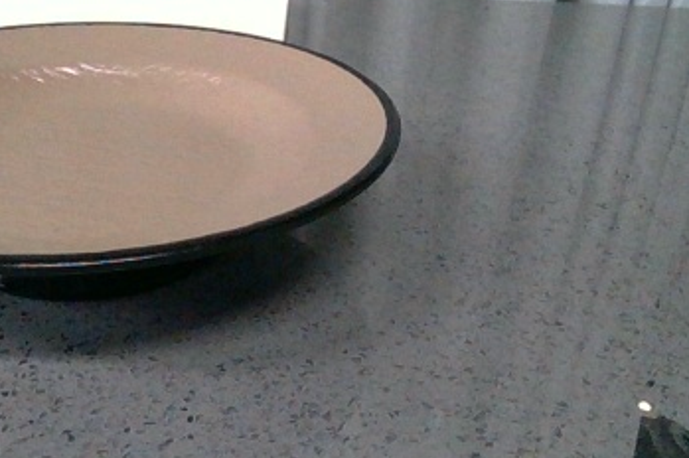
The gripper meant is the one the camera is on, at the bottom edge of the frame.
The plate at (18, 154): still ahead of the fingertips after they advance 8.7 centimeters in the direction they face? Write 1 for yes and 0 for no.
1
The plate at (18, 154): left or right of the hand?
Going by the photo, left.
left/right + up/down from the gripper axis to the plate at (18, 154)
Go 9.5 centimeters to the left and 4.9 centimeters down.
